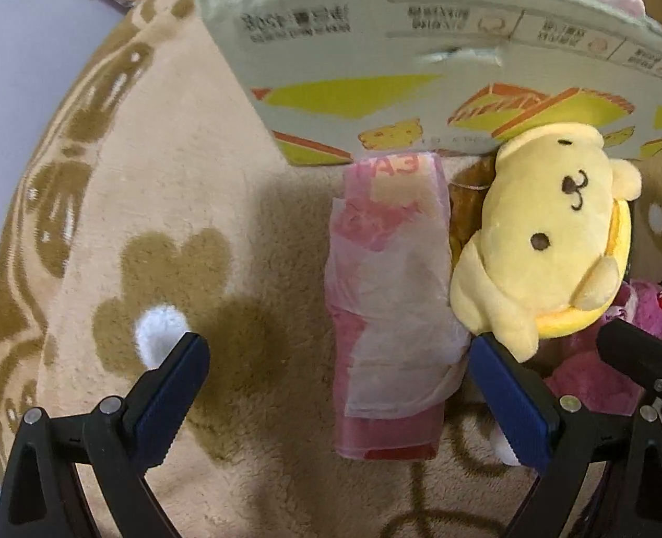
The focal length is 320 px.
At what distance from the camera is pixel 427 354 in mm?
118

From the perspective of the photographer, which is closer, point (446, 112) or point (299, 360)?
point (446, 112)

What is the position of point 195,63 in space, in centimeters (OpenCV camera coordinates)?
(-9.8, -14.3, 18.0)

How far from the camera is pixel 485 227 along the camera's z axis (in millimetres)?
109

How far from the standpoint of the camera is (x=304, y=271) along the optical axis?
14.9cm

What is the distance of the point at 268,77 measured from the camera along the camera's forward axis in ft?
0.273

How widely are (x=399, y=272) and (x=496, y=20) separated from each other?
97mm

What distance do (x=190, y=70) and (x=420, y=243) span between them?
195 mm

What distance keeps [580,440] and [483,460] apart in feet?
0.298

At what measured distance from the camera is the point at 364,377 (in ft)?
0.404

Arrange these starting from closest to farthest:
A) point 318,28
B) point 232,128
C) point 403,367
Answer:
point 318,28 → point 403,367 → point 232,128

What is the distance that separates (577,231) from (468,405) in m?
0.091

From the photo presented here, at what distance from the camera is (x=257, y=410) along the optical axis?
137 millimetres

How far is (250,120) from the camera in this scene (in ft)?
0.549

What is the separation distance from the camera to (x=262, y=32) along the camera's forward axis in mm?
63

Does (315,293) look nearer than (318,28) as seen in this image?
No

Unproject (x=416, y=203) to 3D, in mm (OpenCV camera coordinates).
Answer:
(36, -27, 130)

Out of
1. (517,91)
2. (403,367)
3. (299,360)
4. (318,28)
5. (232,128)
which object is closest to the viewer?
(318,28)

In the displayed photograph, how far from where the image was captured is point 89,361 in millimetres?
151

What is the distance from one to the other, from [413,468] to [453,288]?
0.089 metres

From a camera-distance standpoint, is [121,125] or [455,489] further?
[121,125]

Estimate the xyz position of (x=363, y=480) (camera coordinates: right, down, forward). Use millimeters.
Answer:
(14, 100, 128)

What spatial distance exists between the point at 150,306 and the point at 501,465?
0.649ft
